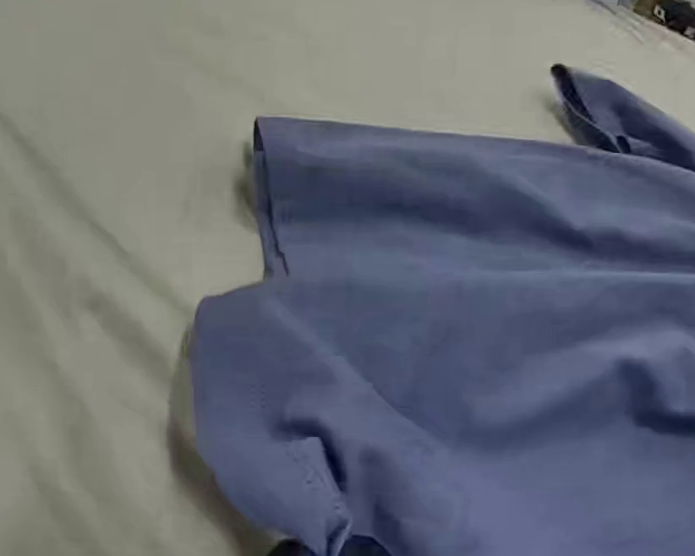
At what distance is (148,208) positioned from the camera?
0.678 feet

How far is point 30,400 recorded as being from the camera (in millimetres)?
138

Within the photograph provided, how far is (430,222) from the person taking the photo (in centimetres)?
22.8

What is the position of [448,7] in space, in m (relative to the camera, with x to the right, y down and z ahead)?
(0.117, -0.311, 0.493)

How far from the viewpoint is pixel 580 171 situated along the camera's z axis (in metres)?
0.25

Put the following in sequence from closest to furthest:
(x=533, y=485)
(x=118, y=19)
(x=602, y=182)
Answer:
(x=533, y=485) < (x=602, y=182) < (x=118, y=19)

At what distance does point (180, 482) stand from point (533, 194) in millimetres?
207

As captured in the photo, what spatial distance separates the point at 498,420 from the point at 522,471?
0.02 meters

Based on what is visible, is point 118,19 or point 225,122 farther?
point 118,19

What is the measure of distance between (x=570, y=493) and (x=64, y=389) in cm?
18.7

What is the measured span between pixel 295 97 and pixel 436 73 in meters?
0.13

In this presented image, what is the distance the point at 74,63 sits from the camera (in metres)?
0.29

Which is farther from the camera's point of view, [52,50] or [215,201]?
[52,50]

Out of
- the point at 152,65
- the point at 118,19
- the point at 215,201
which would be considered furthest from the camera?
the point at 118,19

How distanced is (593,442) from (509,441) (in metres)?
0.04

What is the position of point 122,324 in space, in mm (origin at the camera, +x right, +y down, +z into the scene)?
(-83, 16, 165)

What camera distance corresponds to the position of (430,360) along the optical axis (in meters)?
0.18

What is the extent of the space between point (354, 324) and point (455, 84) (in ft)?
0.81

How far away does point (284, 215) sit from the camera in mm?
217

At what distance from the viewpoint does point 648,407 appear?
7.02 inches

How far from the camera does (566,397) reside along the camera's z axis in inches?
6.81

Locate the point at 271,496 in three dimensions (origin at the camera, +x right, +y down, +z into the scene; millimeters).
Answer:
(-22, 63, 129)
